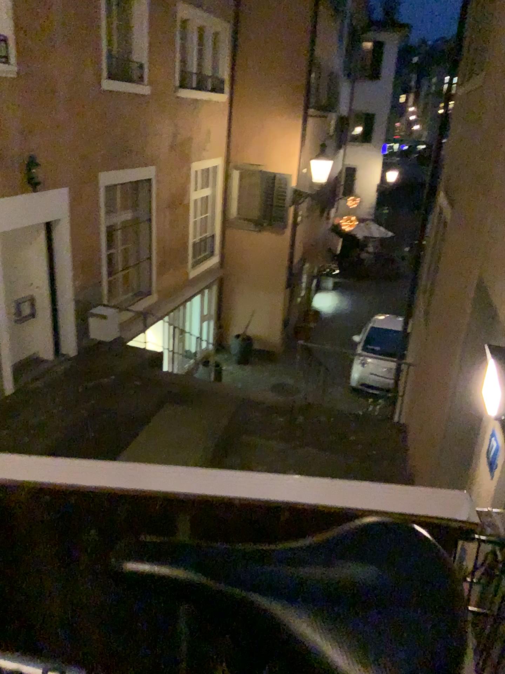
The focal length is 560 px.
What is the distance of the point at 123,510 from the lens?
2.35 feet

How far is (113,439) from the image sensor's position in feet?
14.9

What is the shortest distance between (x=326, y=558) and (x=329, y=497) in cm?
26

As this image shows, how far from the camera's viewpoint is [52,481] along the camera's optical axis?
714 mm

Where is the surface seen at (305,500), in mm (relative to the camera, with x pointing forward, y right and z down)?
(702, 67, 214)

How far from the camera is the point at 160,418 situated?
4949mm

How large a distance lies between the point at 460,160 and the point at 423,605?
433cm

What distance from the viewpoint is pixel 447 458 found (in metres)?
3.92

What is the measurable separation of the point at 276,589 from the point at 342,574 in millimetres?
50

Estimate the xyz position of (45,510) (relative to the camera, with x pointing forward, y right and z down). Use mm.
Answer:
(781, -289, 253)

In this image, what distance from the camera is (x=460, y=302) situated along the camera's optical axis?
12.1ft

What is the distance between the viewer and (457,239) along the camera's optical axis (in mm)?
3998

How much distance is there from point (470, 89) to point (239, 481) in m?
4.34

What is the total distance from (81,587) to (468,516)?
57 cm

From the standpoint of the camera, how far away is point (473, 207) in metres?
3.69

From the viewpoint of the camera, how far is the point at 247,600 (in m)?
0.43

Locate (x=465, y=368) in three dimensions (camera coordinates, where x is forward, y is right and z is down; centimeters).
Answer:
(364, 139, 25)
